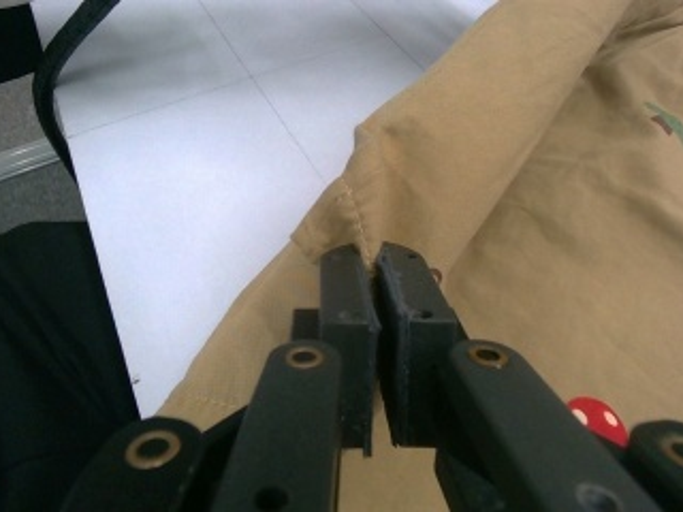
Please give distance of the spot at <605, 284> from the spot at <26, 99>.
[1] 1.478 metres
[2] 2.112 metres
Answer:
1
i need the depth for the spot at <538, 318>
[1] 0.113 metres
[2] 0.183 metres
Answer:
2
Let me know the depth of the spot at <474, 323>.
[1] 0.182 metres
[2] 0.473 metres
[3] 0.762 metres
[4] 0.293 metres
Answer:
1
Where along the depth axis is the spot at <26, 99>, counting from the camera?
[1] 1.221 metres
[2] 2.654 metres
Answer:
1
